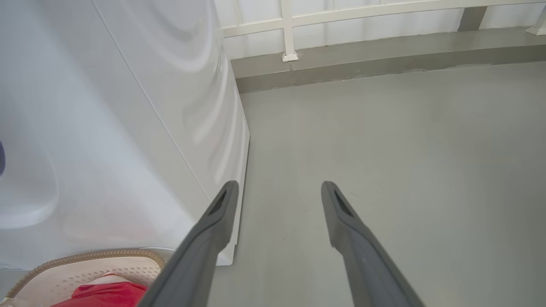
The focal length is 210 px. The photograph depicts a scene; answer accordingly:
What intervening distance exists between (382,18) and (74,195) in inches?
51.57

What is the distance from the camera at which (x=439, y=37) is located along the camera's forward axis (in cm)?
97.5

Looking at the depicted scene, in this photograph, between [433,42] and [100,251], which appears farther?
[433,42]

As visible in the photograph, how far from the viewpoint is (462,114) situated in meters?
0.661

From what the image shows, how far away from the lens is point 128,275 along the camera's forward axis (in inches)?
14.60

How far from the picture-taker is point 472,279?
352 millimetres

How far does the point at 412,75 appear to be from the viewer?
0.886 meters

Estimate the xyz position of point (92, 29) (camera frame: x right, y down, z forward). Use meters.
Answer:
(-0.141, -0.096, 0.154)

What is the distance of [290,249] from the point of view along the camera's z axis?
0.444 meters

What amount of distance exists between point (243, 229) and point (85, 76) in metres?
0.428

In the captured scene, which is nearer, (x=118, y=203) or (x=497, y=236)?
(x=118, y=203)

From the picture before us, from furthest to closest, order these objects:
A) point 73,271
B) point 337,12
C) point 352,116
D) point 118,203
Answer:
point 337,12
point 352,116
point 73,271
point 118,203

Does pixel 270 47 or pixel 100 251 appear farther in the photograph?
pixel 270 47

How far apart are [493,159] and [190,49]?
758mm

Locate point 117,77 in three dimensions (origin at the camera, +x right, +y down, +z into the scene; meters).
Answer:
(-0.137, -0.065, 0.177)

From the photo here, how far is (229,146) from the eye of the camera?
0.481 m

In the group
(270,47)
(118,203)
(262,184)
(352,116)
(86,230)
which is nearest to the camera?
(118,203)

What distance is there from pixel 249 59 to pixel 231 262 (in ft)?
3.180

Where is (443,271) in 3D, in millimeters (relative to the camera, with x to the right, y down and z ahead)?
(315, 223, 370)

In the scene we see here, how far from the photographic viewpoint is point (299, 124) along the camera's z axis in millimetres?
757

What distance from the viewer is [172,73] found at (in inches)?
10.40

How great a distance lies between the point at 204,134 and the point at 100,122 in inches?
7.13

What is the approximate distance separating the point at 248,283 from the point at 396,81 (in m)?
0.923
